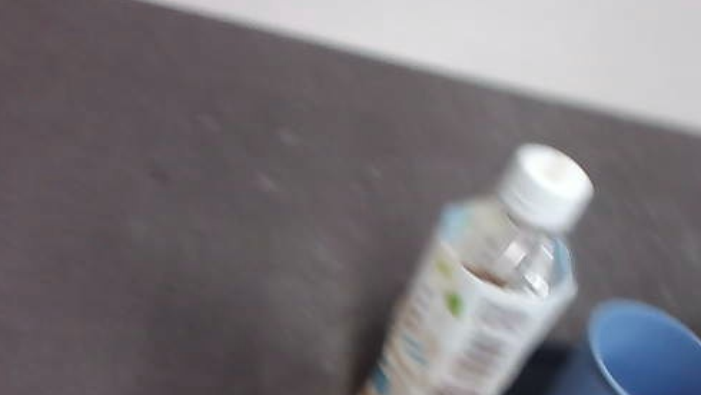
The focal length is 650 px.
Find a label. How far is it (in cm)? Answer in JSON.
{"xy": [462, 337], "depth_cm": 26.7}
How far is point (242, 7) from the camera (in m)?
0.655
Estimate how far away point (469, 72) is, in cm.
74.5
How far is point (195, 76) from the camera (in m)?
0.574
